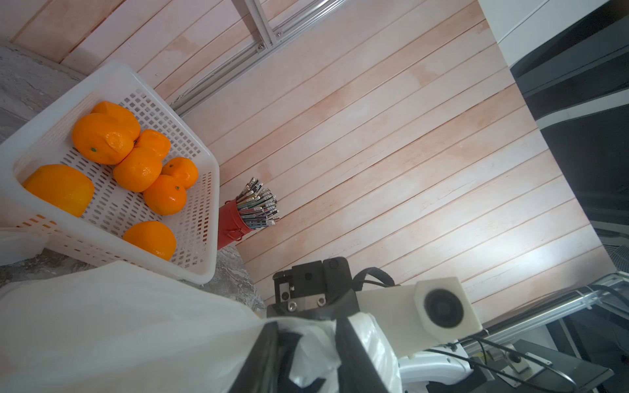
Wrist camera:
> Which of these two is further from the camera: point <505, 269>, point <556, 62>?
Point <556, 62>.
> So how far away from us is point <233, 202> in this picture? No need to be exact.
Around 544 millimeters.
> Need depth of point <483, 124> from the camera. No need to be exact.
Around 634 millimeters.
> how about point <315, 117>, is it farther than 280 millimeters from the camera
Yep.
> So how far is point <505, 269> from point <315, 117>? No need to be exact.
Around 717 millimeters.
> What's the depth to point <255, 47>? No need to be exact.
Around 637 millimeters.
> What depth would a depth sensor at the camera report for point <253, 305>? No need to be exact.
Around 611 millimeters.
